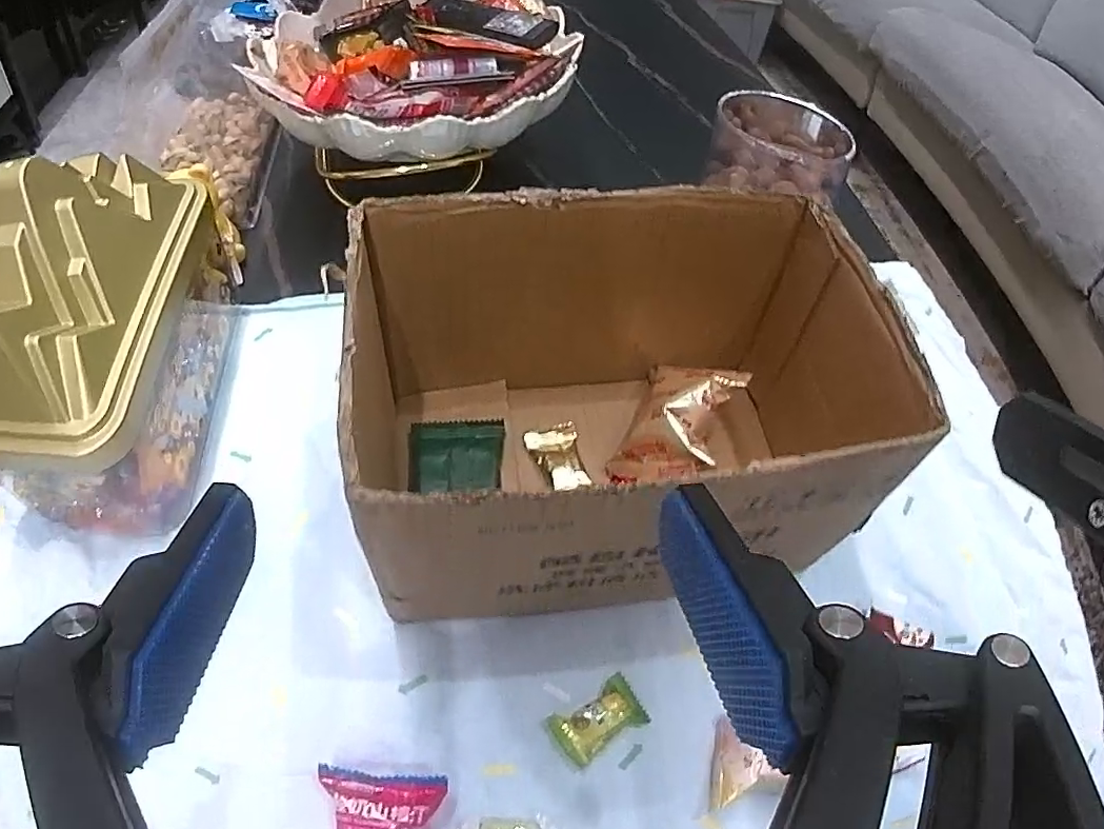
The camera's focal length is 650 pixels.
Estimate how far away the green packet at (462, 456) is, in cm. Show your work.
True size ~ 5.1 cm
Endpoints: (409, 458), (502, 455)
Apparent size = sqrt((502 - 409)**2 + (458 - 455)**2) = 93 px
Distance = focal length * true size / apparent size = 650 * 5.1 / 93 = 35.6 cm
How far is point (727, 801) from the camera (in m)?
0.214
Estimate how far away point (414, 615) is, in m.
0.291
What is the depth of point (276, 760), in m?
0.254
